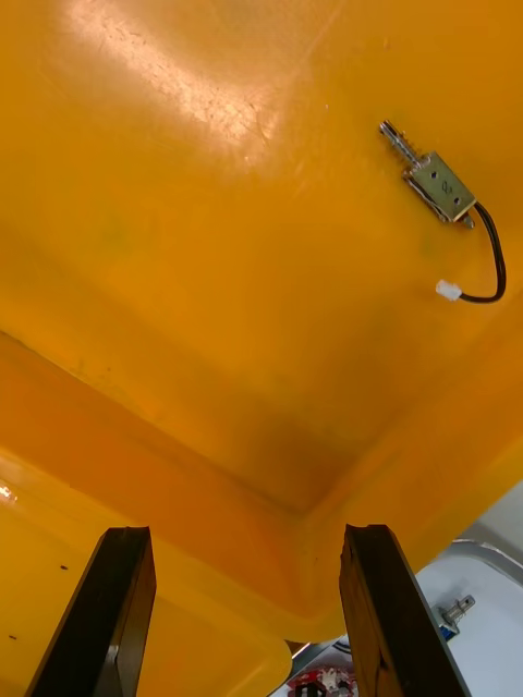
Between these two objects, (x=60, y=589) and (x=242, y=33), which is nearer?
(x=242, y=33)

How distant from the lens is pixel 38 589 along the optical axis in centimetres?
29.5

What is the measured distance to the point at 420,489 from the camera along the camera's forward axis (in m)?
0.196

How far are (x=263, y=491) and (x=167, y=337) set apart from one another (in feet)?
0.364

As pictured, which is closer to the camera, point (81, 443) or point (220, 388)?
point (81, 443)

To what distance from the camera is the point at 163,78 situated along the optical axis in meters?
0.189

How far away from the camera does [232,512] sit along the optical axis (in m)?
0.237

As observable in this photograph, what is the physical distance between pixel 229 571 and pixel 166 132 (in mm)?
208

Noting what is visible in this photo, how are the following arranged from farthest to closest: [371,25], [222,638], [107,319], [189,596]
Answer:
[222,638] > [107,319] > [189,596] > [371,25]

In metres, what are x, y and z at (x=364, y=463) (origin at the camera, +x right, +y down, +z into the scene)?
(0.065, 0.072, 0.246)

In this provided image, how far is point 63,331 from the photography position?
0.231 m

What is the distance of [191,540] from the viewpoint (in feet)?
0.663

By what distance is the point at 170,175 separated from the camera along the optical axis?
7.98 inches

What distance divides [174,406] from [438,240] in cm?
16.4

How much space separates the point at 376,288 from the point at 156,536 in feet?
0.518

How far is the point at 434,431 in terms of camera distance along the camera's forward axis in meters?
0.211

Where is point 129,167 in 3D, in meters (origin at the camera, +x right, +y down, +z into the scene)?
(-0.058, -0.081, 0.202)

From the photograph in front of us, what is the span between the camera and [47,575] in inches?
11.42

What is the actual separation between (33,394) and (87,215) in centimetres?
9.4

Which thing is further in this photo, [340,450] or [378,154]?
[340,450]

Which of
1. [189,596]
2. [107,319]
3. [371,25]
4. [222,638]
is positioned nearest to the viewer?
[371,25]

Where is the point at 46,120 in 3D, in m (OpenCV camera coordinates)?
(-0.095, -0.101, 0.197)

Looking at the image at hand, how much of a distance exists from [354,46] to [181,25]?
0.075 metres
